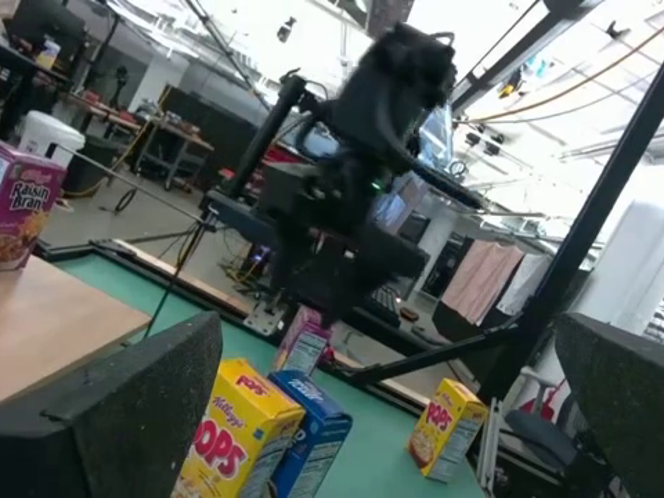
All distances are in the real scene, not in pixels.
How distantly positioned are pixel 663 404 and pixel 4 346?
0.439 meters

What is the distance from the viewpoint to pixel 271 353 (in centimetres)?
73.2

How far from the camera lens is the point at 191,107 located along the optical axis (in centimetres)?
430.3

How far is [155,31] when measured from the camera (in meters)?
4.298

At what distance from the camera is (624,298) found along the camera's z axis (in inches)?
123.49

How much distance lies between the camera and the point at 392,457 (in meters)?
0.592

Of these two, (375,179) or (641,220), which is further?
(641,220)

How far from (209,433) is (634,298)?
3607mm

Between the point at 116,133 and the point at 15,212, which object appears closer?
the point at 15,212

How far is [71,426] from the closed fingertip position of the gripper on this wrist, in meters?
0.070

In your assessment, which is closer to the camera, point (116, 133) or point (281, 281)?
point (281, 281)

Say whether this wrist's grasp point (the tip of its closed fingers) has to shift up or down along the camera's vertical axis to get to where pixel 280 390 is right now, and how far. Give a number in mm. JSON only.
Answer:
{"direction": "down", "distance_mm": 87}

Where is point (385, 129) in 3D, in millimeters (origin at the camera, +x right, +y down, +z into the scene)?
(39, -86, 322)

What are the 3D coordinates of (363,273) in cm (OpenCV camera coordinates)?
(2.6, 2.0, 37.0)

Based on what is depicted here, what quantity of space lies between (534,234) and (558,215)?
31.9 centimetres

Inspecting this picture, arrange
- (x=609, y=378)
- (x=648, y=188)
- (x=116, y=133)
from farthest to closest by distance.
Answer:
1. (x=116, y=133)
2. (x=648, y=188)
3. (x=609, y=378)

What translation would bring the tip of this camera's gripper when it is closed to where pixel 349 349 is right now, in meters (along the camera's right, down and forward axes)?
(0.022, 0.186, 0.811)

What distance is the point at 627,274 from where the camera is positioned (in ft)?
10.322

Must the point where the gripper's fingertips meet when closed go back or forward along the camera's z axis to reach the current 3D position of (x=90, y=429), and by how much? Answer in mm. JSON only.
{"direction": "back", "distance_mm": 46}

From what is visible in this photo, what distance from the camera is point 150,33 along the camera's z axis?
14.052 feet

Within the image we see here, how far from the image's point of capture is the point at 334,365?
0.799m

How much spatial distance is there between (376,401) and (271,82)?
4181 millimetres

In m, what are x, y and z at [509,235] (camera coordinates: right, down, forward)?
(1.739, -0.127, 4.297)

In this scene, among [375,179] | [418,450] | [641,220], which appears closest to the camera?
[375,179]

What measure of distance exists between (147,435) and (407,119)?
0.974ft

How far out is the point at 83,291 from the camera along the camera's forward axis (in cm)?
52.6

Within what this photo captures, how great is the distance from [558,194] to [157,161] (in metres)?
3.844
